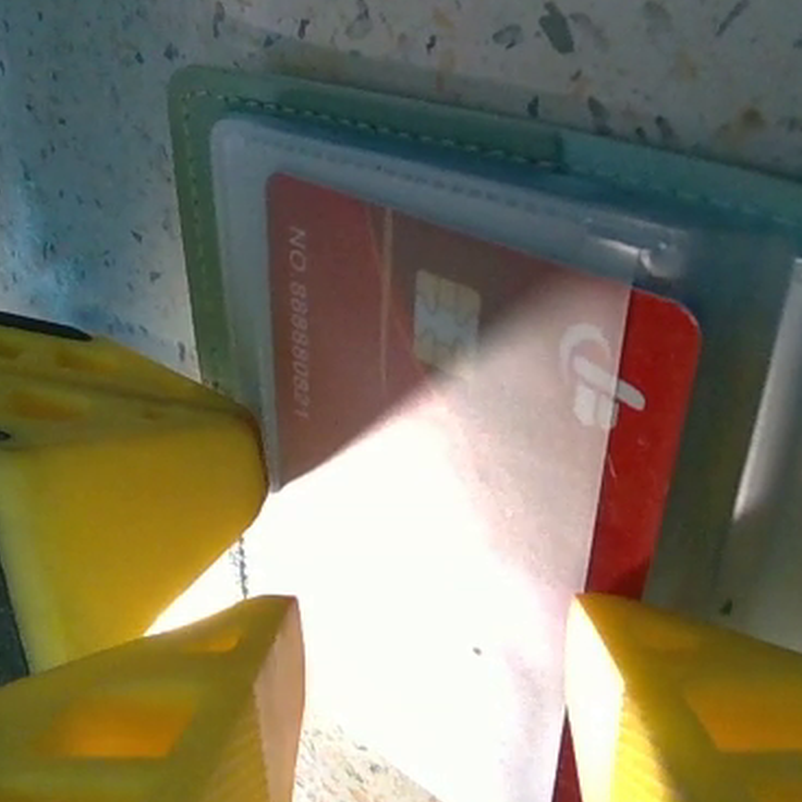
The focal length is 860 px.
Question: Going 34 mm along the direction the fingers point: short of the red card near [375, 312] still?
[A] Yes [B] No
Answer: B

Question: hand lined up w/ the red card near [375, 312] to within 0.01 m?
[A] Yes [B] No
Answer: B

